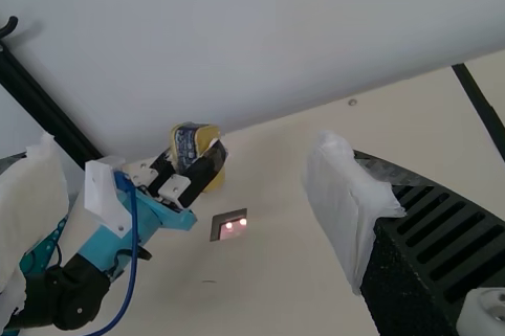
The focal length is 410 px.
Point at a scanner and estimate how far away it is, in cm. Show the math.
Location: (229, 226)
Edge pixels: (211, 229), (246, 221)
Size in pixels = sqrt((246 - 211)**2 + (229 - 221)**2) = 36 px
Real size ~ 5.9 cm
Distance = focal length * real size / size in pixels = 410 * 5.9 / 36 = 67.2 cm
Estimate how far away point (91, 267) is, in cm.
45.0
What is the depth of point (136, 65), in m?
0.792
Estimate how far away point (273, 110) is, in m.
0.826
